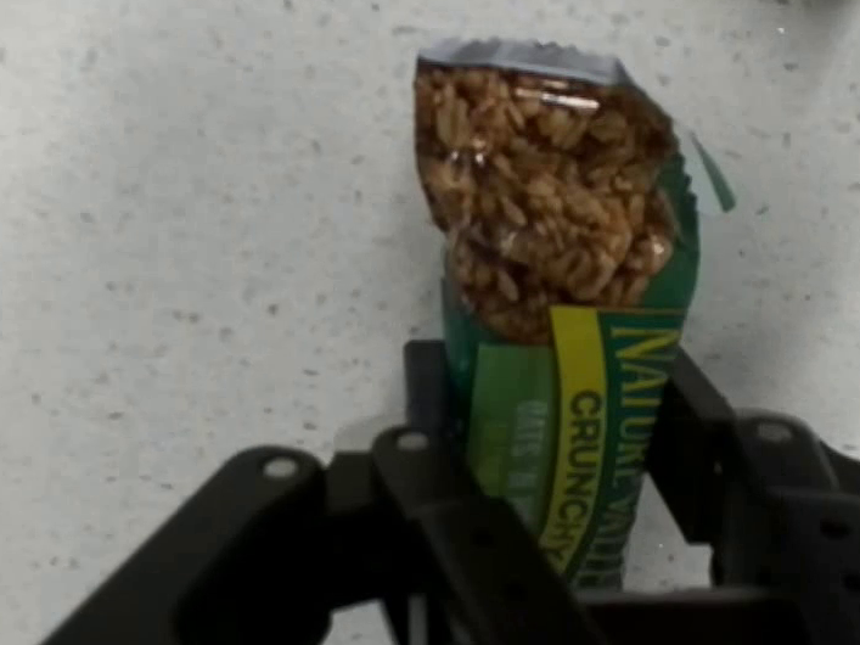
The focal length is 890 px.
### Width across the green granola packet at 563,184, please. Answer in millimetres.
39 millimetres

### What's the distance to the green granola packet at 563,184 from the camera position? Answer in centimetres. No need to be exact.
13 centimetres

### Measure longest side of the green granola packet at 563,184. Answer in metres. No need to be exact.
0.08 metres

